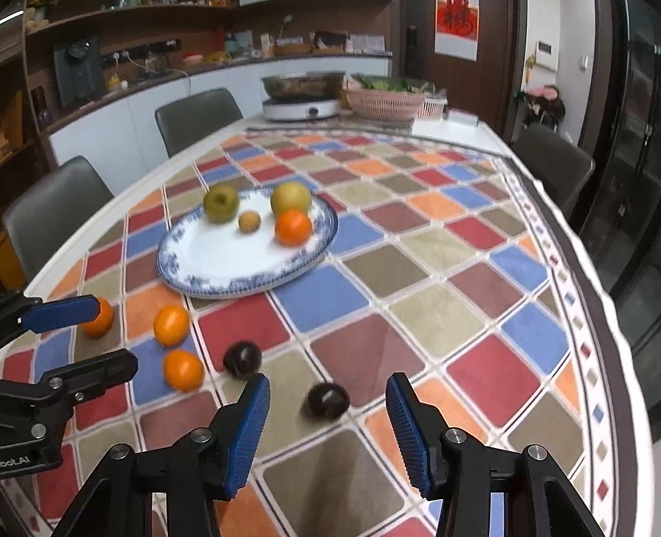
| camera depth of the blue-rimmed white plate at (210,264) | 0.299m |
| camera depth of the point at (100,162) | 0.806m |
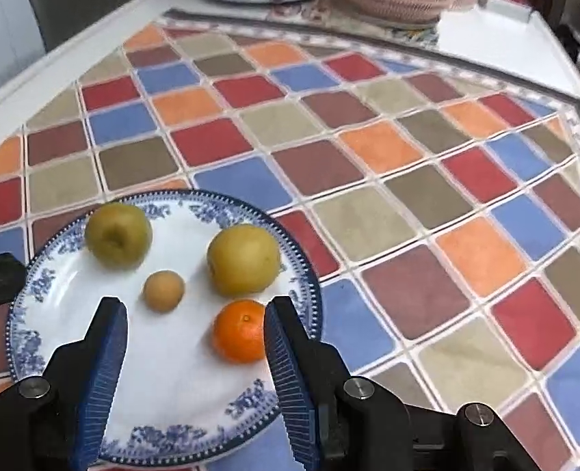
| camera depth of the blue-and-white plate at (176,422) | 0.226m |
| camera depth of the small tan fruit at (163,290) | 0.267m |
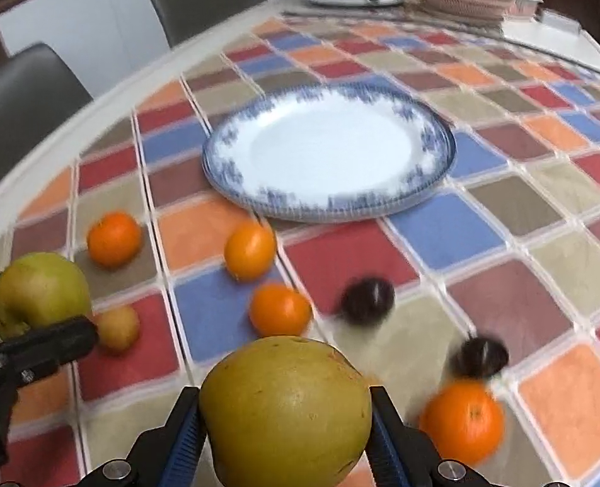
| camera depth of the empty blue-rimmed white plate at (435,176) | 0.278m |
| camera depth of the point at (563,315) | 0.204m |
